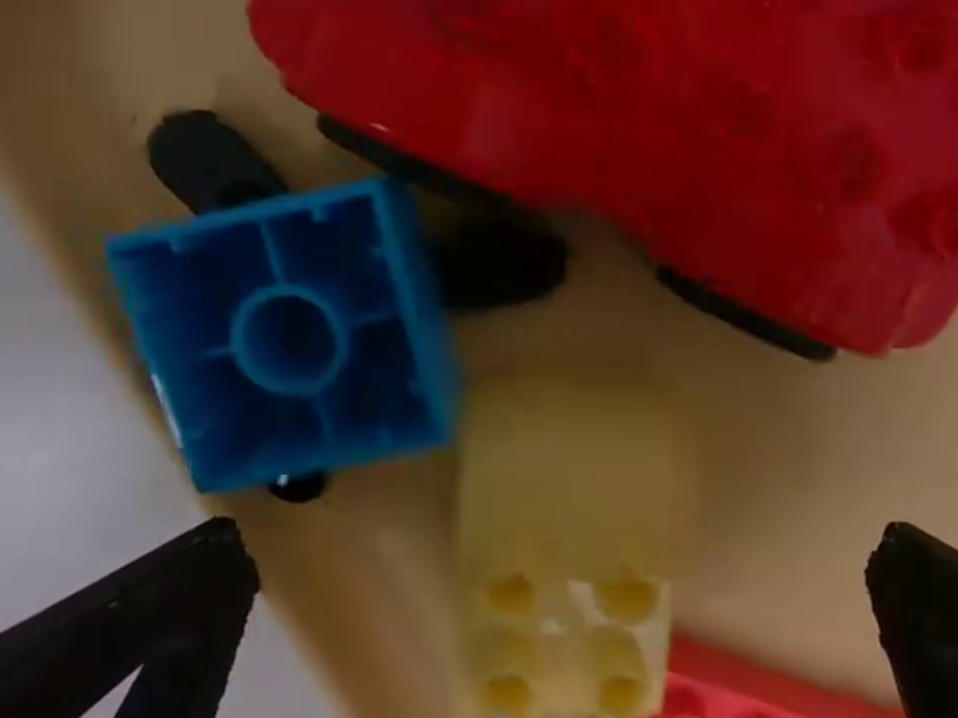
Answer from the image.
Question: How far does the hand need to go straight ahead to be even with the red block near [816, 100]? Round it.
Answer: Around 1 cm

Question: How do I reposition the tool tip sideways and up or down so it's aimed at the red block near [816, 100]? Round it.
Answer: 3 cm to the right, then 6 cm up

